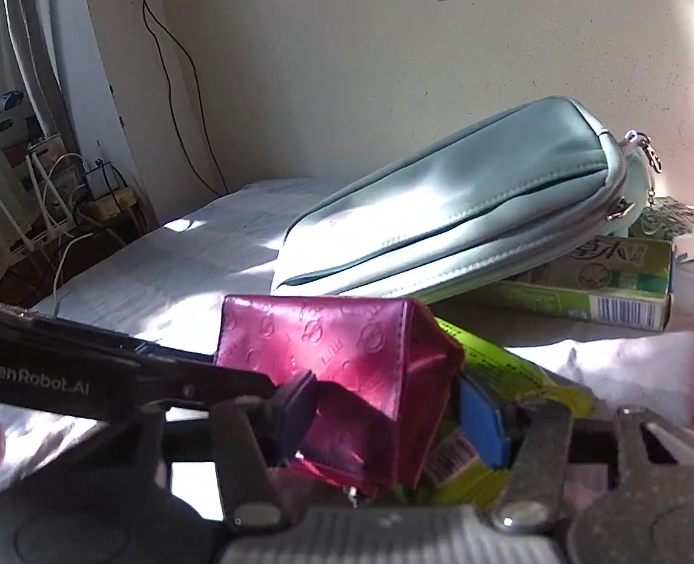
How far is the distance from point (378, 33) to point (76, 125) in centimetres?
78.0

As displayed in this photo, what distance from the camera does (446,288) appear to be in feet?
0.72

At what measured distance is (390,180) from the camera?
0.28m

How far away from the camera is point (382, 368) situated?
0.13 m

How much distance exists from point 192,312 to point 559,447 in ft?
1.09

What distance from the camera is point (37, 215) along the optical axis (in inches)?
27.44

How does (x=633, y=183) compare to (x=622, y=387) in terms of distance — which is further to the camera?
(x=633, y=183)

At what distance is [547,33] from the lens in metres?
0.33

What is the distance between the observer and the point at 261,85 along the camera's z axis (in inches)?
24.24

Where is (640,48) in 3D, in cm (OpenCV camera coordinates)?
(23.6, -19.3, 27.5)

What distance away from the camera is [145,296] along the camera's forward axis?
425 millimetres

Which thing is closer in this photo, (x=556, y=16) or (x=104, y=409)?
(x=104, y=409)

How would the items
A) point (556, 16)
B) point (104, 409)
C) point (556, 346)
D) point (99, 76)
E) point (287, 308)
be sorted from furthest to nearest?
1. point (99, 76)
2. point (556, 16)
3. point (556, 346)
4. point (287, 308)
5. point (104, 409)

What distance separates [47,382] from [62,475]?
0.05m

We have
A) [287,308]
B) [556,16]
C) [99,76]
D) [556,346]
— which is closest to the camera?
[287,308]

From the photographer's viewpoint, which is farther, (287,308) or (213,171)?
(213,171)

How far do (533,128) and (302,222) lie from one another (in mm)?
167

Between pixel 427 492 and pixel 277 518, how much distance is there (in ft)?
0.32

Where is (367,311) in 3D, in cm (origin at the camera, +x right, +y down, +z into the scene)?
(0.6, 0.9, 13.7)

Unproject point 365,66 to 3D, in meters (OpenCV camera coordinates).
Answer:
(0.017, -0.250, 0.482)

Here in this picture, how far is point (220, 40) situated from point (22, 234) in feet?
1.59

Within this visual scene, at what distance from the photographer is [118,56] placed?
64.4cm

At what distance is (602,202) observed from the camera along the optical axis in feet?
0.59
